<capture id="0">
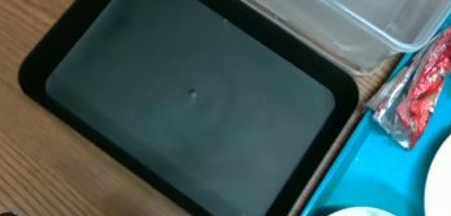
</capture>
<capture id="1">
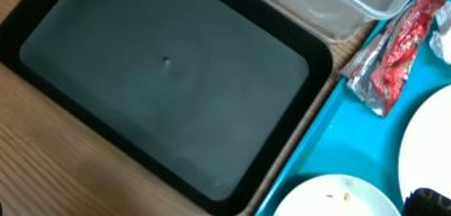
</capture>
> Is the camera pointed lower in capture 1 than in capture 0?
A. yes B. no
A.
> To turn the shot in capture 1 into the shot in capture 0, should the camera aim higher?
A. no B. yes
B.
